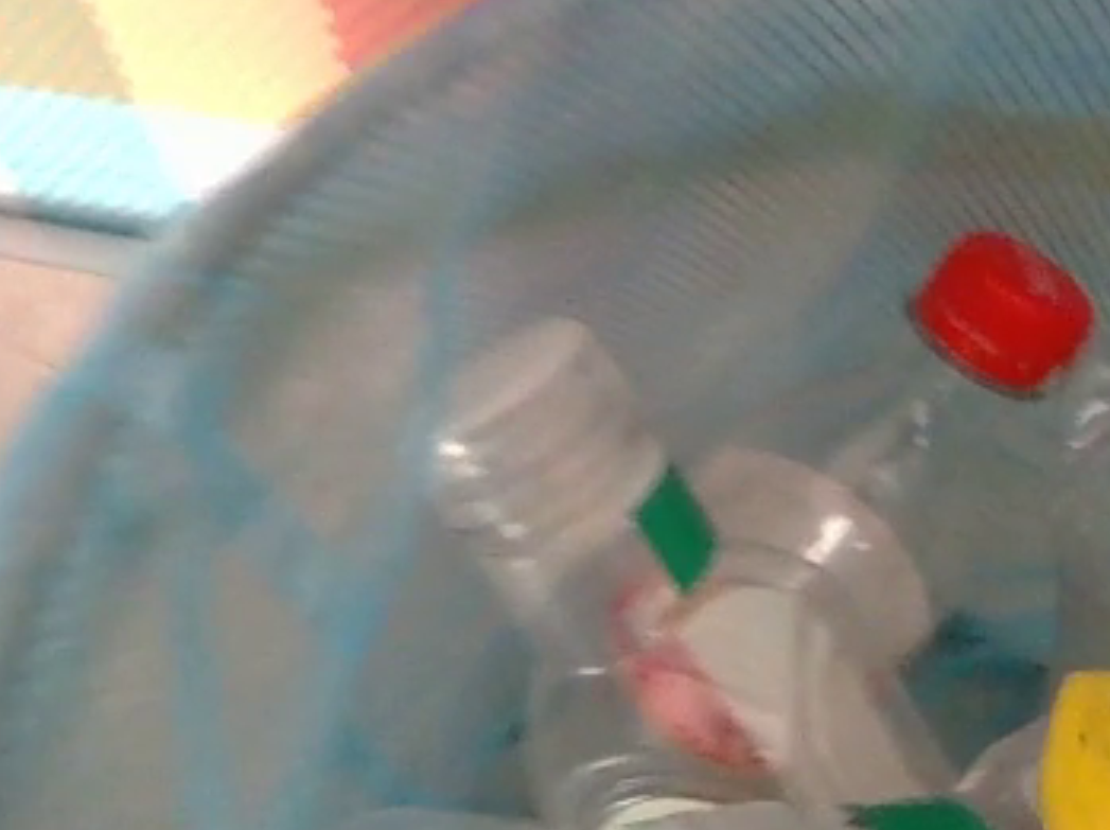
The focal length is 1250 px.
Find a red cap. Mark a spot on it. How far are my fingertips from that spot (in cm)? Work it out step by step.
Where the fingertips would meet: at (494, 746), depth ≈ 9.3 cm
Red cap: at (1003, 310), depth ≈ 23.2 cm
Ahead = object depth - fingertip depth = 23.2 - 9.3 = 13.9 cm
Right of the fingertips ≈ 9.7 cm
Down from the fingertips ≈ -2.8 cm
Straight-line distance = sqrt(ahead^2 + right^2 + down^2) = sqrt(13.9^2 + 9.7^2 + (-2.8)^2) = 17.2 cm
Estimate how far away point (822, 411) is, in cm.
25.7
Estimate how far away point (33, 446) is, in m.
0.16
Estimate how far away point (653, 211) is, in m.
0.23
